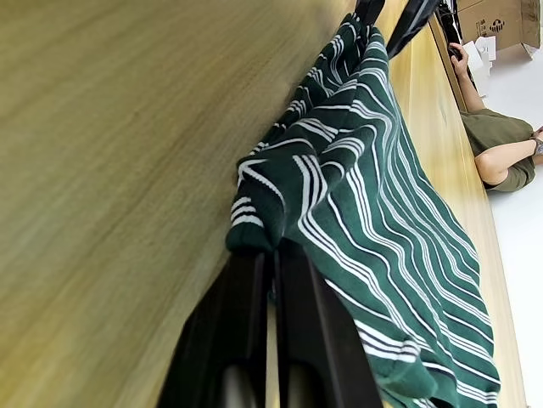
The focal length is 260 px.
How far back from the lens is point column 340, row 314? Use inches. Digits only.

2.6

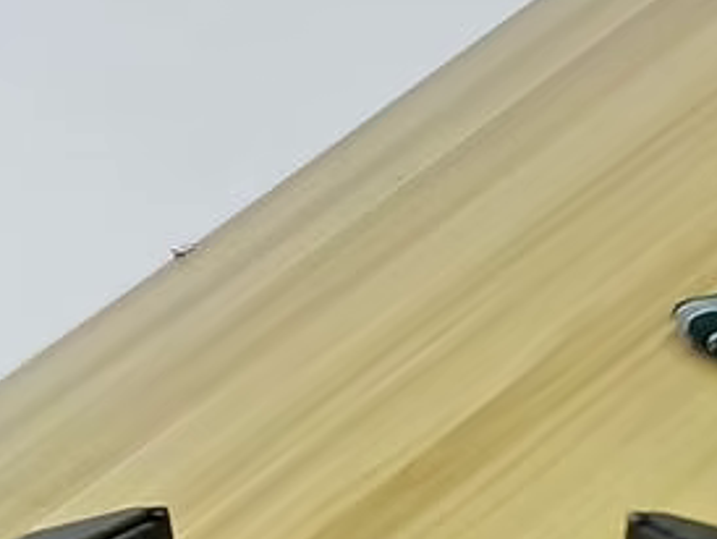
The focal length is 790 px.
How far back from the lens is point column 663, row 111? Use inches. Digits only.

18.4

